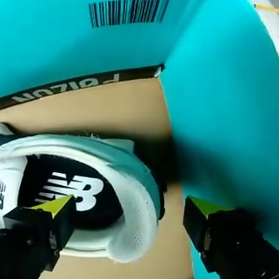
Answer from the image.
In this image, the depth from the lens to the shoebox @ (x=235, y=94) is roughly 8.1 cm.
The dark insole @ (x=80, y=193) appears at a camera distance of 13.9 cm.
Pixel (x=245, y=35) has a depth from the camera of 6.1 cm.
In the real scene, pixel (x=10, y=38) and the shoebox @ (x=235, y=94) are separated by 12.6 cm, point to point.
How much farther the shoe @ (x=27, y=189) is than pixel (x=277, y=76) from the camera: 7.7 cm.
